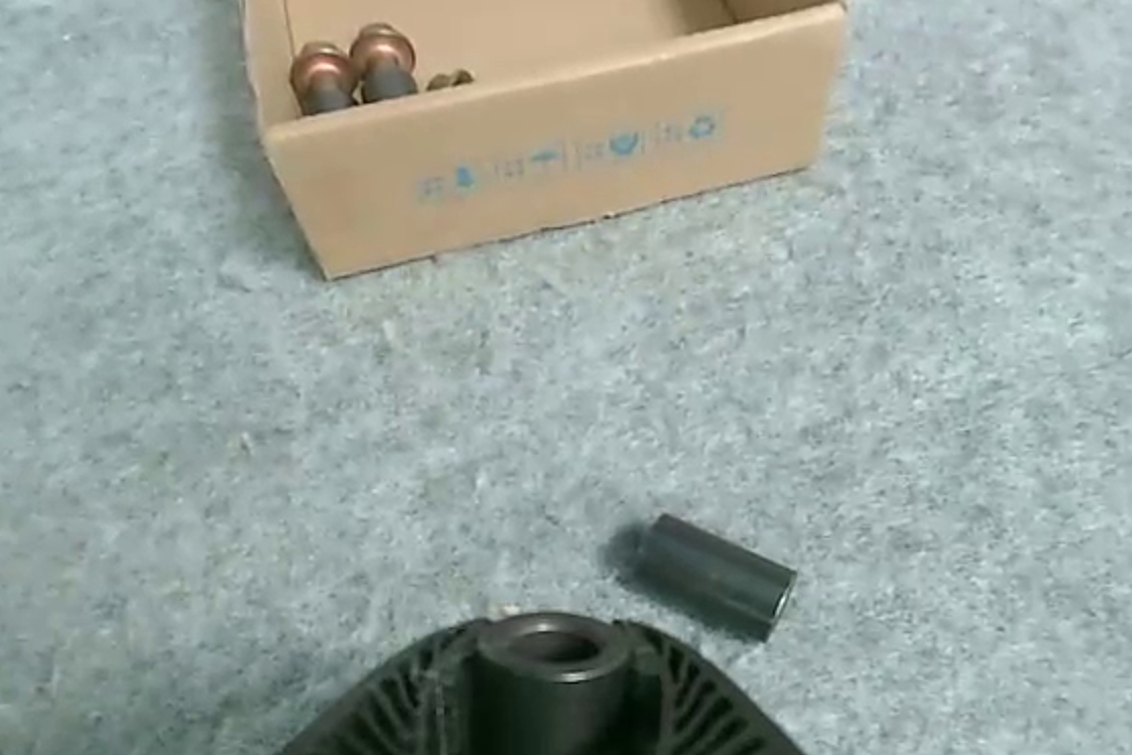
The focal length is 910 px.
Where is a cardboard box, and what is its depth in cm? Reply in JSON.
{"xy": [556, 149], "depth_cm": 24.5}
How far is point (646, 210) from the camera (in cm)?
27.4
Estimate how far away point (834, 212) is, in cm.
27.0
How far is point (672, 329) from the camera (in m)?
0.25
